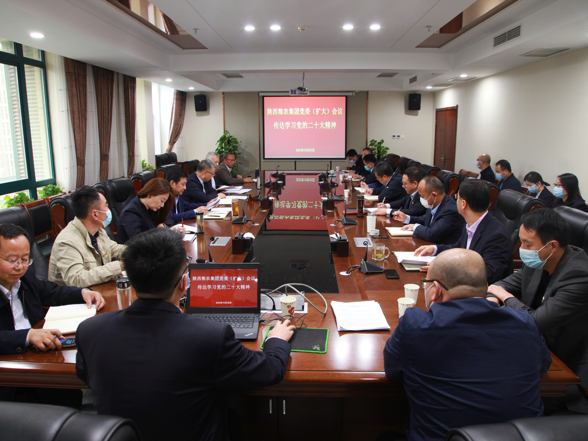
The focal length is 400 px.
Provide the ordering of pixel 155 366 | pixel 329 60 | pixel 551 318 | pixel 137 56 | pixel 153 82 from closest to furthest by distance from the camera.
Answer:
pixel 155 366 < pixel 551 318 < pixel 137 56 < pixel 329 60 < pixel 153 82

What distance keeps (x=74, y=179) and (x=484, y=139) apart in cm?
704

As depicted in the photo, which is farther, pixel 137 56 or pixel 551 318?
pixel 137 56

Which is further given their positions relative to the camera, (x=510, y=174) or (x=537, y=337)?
(x=510, y=174)

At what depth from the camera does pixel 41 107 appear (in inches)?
209

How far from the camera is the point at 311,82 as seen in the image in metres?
9.72

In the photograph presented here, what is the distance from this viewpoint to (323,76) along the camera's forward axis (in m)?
8.78

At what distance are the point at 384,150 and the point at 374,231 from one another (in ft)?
25.7

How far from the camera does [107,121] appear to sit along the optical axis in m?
6.41

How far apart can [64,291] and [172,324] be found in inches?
43.4

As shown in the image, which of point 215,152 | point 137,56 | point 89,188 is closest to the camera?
point 89,188

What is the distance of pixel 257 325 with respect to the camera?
1596 mm

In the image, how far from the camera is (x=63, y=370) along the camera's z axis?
4.44ft

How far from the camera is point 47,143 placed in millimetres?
5421

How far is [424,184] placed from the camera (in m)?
3.20

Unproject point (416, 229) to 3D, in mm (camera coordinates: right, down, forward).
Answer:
(931, 66, 3019)

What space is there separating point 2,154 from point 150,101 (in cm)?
400

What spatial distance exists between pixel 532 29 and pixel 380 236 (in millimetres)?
3195

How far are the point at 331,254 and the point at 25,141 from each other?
163 inches

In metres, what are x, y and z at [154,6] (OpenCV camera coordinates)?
(-1.52, -2.33, 4.35)

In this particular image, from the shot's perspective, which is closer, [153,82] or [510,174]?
[510,174]

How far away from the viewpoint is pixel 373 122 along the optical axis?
1053 cm

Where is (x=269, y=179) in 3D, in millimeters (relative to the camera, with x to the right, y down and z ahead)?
(-439, -737, 7131)
